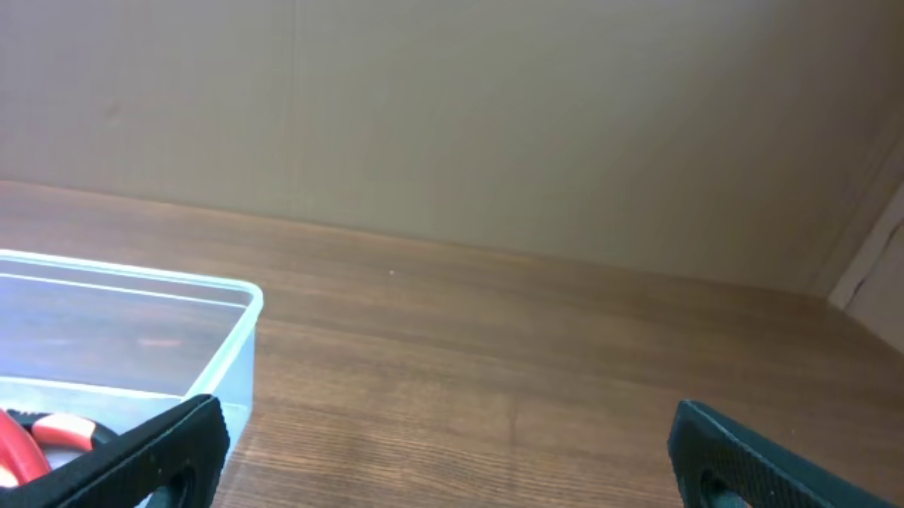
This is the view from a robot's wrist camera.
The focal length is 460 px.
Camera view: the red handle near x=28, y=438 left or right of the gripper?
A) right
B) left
B)

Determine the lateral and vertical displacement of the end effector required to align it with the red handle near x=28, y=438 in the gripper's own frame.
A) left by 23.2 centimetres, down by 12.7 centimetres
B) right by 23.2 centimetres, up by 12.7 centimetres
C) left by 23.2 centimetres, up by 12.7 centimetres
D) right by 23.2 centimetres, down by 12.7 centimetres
A)

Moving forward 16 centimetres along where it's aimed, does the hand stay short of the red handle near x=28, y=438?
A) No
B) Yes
A)

